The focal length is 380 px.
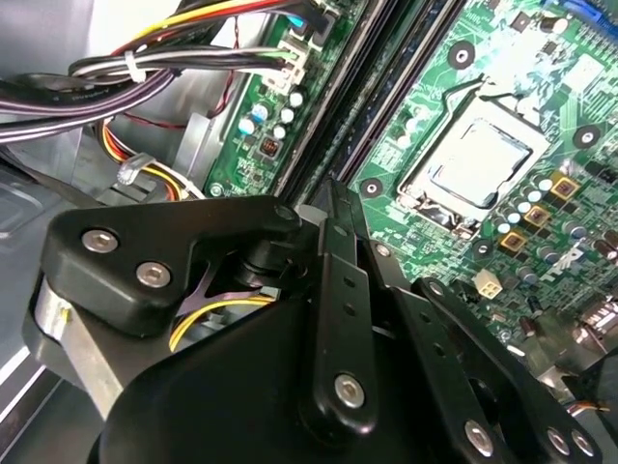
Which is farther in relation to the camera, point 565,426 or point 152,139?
point 152,139

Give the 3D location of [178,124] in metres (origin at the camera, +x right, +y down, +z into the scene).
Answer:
(-0.073, -0.059, 0.214)

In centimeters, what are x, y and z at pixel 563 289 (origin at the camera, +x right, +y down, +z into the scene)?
(15.5, 3.7, 23.0)

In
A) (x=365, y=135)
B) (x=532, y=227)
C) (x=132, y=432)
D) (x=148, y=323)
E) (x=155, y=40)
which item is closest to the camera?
(x=132, y=432)

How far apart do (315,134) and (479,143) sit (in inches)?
3.16

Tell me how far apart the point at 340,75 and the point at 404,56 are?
0.096 ft

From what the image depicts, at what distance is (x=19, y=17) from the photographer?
195 mm

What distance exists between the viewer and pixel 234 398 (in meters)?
0.061

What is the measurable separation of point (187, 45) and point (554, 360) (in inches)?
9.90

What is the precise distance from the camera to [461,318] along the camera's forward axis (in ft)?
0.370

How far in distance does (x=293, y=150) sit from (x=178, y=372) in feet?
0.453

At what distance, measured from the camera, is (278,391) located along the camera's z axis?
66 mm

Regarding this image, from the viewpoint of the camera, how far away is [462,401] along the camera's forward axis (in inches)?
2.89

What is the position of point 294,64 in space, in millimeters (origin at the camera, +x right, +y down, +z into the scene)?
(-5, -68, 159)

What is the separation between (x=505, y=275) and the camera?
0.225 meters

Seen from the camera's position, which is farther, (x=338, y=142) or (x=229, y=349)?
(x=338, y=142)

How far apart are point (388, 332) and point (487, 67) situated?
140 mm

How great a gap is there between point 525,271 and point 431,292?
13.4cm

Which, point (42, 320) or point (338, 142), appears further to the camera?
point (338, 142)

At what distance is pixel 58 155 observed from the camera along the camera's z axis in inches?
6.48

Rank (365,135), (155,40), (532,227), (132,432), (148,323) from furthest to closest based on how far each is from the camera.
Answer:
(532,227) → (365,135) → (155,40) → (148,323) → (132,432)

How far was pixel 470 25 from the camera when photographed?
0.543ft

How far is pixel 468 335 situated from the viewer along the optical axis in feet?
0.347
